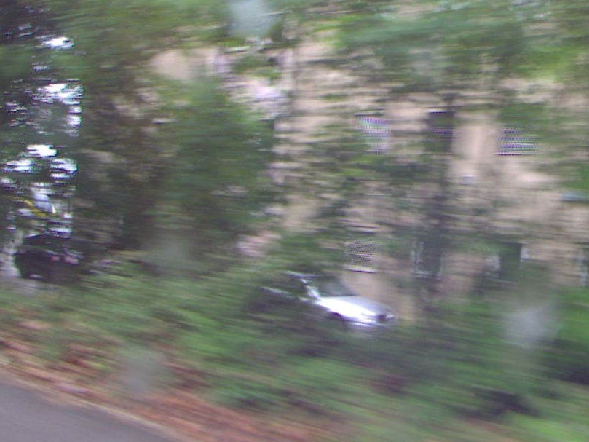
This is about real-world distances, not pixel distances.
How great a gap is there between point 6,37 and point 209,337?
5641mm

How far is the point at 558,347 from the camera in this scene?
4.74 meters

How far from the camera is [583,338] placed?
14.3 ft

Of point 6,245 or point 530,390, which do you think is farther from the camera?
point 6,245

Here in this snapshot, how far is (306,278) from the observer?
6.93 m

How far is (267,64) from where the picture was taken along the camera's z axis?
7.62 m

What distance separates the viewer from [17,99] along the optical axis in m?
9.71

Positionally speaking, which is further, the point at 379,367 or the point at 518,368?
the point at 379,367

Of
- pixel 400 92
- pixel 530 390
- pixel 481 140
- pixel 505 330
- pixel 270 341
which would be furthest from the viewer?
pixel 481 140

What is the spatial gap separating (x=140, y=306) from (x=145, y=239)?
1497 mm

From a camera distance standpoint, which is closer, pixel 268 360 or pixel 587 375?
pixel 587 375

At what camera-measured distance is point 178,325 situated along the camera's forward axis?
21.9 feet

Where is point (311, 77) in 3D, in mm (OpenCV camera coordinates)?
(191, -1337, 7088)

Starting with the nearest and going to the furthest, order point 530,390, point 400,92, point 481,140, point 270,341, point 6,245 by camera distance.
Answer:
point 530,390
point 270,341
point 400,92
point 6,245
point 481,140

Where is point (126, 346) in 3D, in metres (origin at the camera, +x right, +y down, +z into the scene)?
(-1.46, 1.07, 6.60)

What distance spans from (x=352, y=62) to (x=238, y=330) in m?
2.42

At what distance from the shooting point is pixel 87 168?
35.6ft

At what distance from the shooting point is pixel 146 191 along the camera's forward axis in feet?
29.4

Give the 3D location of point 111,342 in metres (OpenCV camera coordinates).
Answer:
(-1.61, 1.05, 6.66)

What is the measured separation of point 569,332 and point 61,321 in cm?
492

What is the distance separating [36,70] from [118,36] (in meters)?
1.00

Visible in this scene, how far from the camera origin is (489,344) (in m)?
4.92

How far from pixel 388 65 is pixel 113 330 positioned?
354 centimetres
